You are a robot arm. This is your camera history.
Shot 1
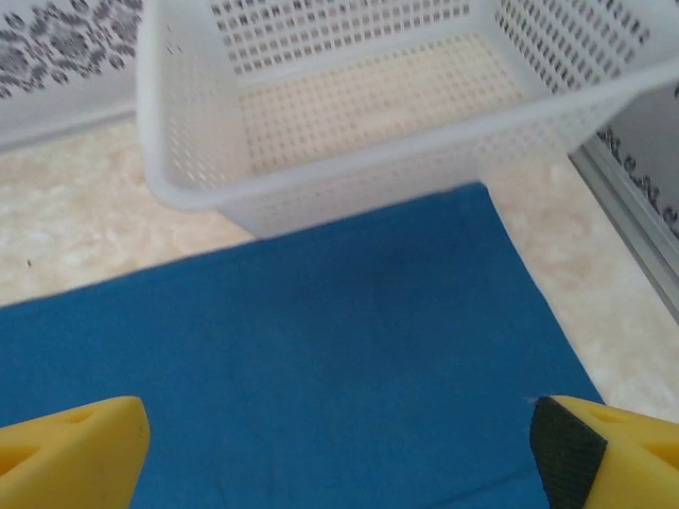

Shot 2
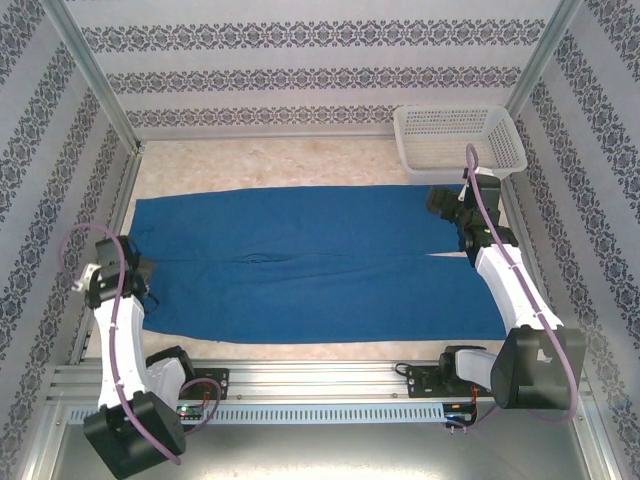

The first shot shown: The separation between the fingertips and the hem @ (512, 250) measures 25.0 centimeters.
